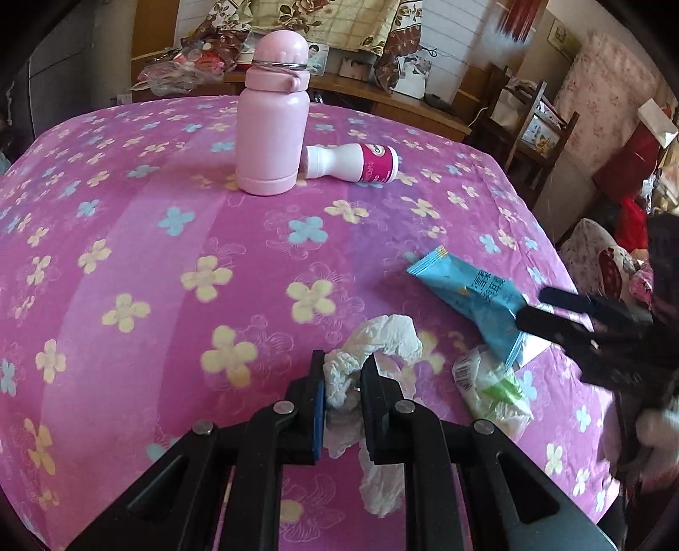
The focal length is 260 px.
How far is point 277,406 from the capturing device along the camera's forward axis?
0.07 m

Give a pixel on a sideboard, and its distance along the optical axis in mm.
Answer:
(381, 92), 1037 mm

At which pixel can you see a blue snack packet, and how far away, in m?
[471, 293], 0.187 m

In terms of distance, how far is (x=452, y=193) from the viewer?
0.36 m

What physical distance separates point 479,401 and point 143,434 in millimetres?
221

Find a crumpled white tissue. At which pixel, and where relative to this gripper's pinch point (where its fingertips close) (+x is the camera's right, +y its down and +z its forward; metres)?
(373, 338), offset (0.016, -0.012, -0.010)

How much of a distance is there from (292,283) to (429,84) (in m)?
1.65

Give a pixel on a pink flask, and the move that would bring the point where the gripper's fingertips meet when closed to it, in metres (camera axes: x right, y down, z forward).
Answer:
(272, 123), offset (-0.057, -0.179, 0.054)

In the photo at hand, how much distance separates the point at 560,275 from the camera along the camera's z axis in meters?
0.33

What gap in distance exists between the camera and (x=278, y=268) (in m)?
0.20

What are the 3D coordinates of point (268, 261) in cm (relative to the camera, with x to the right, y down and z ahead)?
(-5.6, -2.3, 20.1)

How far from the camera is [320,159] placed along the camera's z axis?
0.849 feet

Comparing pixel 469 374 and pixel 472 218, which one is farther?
pixel 472 218

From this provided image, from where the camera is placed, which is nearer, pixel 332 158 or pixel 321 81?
pixel 332 158

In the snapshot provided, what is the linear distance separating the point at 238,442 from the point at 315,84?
1353 millimetres

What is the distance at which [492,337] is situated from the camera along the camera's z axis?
0.17 metres

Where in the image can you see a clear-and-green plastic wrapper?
[492, 385]

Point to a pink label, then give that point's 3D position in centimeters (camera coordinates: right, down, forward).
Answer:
(378, 165), at (4.5, -14.4, 27.0)

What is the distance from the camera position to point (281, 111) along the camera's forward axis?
17.8 centimetres

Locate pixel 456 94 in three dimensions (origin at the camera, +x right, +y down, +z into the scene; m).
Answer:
(0.730, -1.219, 1.147)

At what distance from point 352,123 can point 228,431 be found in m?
0.55

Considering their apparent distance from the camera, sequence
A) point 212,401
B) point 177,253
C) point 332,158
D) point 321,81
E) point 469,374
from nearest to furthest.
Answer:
1. point 212,401
2. point 469,374
3. point 177,253
4. point 332,158
5. point 321,81

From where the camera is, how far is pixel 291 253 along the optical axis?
0.691ft
